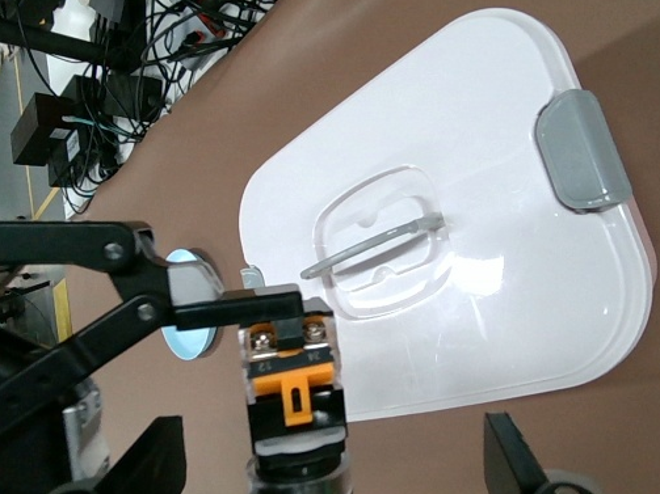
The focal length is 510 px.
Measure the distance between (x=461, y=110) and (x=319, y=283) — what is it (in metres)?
0.177

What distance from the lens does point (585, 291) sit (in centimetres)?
25.6

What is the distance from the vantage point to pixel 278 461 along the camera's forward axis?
6.75 inches

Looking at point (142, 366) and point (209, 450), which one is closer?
point (209, 450)

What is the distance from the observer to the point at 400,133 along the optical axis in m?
0.348

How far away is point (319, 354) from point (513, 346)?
0.532ft

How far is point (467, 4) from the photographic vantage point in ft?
1.553

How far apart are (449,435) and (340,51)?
44.6cm

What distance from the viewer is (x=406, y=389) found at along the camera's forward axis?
348 millimetres

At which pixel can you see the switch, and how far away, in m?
[289, 383], 0.170 m

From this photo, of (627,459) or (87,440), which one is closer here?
(87,440)

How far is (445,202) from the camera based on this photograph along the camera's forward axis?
12.66 inches

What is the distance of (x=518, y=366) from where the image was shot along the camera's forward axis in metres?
0.287

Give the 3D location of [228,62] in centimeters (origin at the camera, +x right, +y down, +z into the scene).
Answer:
(-15.1, -27.9, 77.3)

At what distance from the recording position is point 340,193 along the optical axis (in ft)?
1.295

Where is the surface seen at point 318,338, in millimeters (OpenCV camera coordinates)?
(-4, 31, 174)

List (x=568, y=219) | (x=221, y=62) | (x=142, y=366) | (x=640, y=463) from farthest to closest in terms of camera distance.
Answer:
(x=142, y=366), (x=221, y=62), (x=640, y=463), (x=568, y=219)

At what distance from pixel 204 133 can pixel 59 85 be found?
0.652 metres
